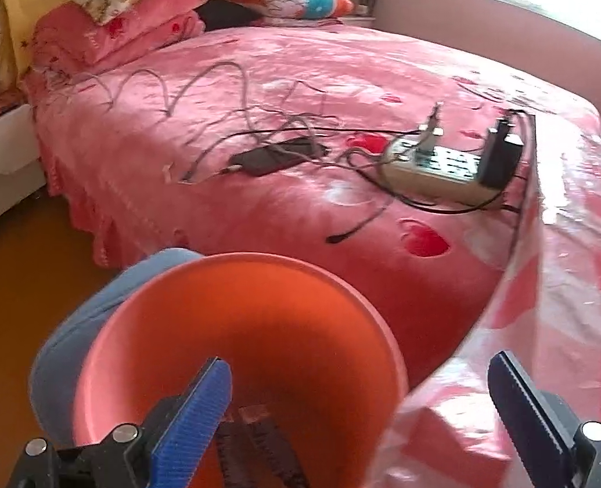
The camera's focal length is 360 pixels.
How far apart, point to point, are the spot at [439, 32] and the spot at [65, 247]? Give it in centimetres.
Roughly 280.1 centimetres in a straight line.

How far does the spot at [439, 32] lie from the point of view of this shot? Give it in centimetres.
It's roughly 229.8 centimetres from the lens.

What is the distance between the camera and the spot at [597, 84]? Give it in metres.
Its depth is about 1.692 metres.

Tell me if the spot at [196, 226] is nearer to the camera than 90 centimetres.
yes

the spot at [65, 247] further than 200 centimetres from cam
no

